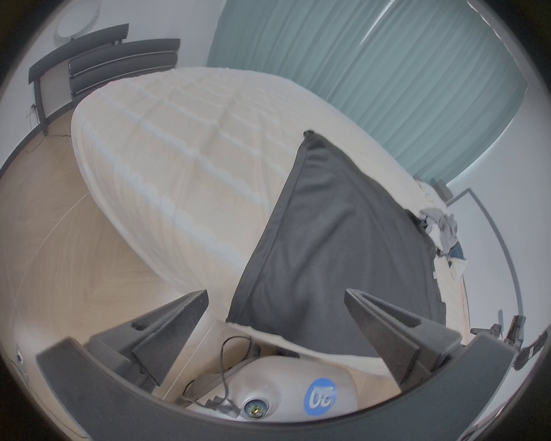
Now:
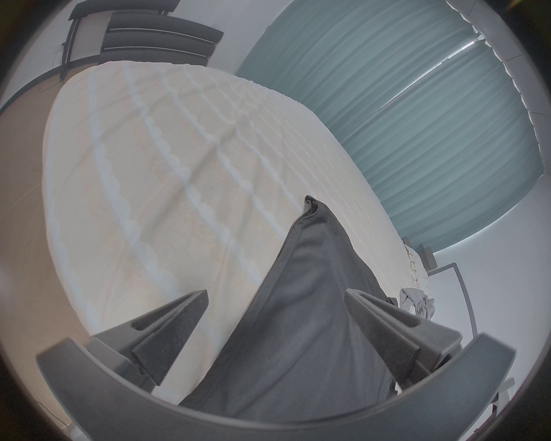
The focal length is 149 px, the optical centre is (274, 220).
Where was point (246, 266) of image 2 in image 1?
[274, 167]
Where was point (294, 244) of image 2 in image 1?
[304, 157]
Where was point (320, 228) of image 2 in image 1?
[322, 150]
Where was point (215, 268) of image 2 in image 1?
[253, 168]
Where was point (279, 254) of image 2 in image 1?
[294, 162]
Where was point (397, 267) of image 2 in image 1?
[410, 194]
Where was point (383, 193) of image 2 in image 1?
[381, 136]
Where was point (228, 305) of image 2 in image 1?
[269, 187]
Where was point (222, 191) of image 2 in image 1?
[242, 131]
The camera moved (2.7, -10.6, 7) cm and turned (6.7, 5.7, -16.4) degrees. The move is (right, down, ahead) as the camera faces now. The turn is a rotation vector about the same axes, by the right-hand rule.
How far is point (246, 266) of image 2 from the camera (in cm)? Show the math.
Same point in image 1: (274, 167)
Lens distortion: small
With the camera's turn undone = (274, 167) rotated by (-6.7, -5.7, 16.4) degrees = (272, 186)
Parallax in y = 186 − 266 = -80 px
Pixels from centre = 186 − 220 = -34 px
Depth = (focal length × move down − pixels from centre × move ahead) / parallax = (149 × (-10.6) − (-34) × 7) / (-80) = (-1579.4 − (-238)) / (-80) = -1341.4 / (-80) = 16.8 cm
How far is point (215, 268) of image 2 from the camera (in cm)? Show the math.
Same point in image 1: (253, 168)
Lens distortion: small
With the camera's turn undone = (253, 168) rotated by (-6.7, -5.7, 16.4) degrees = (252, 180)
Parallax in y = 180 − 268 = -88 px
Pixels from centre = 180 − 220 = -40 px
Depth = (focal length × move down − pixels from centre × move ahead) / parallax = (149 × (-10.6) − (-40) × 7) / (-88) = (-1579.4 − (-280)) / (-88) = -1299.4 / (-88) = 14.8 cm
